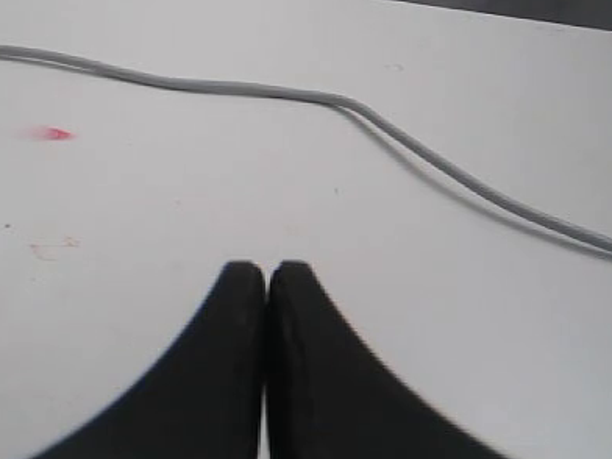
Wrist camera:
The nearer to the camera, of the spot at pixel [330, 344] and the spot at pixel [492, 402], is the spot at pixel [330, 344].
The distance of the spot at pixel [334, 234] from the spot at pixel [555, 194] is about 0.15 meters.
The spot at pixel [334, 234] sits 0.42 meters from the camera.
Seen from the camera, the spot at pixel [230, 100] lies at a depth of 0.52 meters.
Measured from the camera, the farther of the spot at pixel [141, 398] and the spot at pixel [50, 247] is the spot at pixel [50, 247].
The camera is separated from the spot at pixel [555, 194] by 0.48 meters.
